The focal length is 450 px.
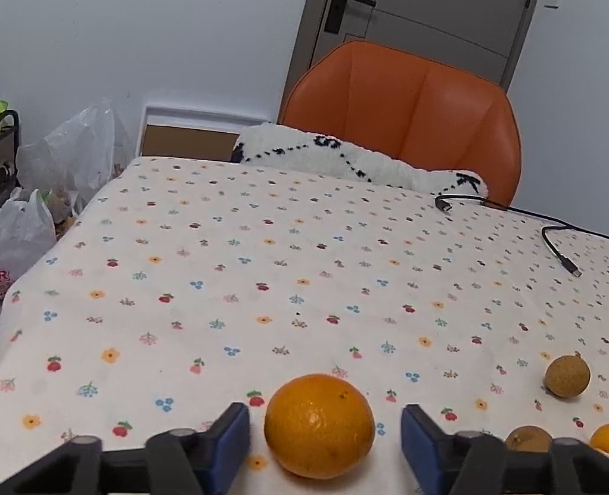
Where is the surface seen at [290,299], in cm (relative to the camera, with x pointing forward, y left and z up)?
(24.6, 0.8, -2.9)

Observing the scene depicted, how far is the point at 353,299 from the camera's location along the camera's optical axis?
0.259 meters

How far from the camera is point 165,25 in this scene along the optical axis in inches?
53.92

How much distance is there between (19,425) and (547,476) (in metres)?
0.173

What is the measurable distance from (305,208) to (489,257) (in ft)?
0.545

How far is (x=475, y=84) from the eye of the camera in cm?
84.4

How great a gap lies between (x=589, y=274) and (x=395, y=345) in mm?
317

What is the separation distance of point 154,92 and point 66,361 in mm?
1512

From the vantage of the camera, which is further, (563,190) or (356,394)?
(563,190)

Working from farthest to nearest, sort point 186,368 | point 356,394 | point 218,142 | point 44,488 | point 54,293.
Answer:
1. point 218,142
2. point 54,293
3. point 186,368
4. point 356,394
5. point 44,488

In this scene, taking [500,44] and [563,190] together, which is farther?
[500,44]

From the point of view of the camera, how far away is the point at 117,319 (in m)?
0.198

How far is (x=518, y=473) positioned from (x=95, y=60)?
168.9cm

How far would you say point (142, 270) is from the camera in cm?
24.0

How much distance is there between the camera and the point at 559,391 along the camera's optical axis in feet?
0.692

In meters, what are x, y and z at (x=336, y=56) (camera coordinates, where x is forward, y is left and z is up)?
(0.853, -0.060, 0.394)

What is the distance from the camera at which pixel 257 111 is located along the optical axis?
62.35 inches

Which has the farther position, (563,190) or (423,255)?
(563,190)

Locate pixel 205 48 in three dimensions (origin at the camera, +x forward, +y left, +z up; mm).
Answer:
(1436, 350, 711)

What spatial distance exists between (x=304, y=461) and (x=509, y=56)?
6.208ft

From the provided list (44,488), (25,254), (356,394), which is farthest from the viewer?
(25,254)

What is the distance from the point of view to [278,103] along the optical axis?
1.581 metres

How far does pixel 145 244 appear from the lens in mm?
265
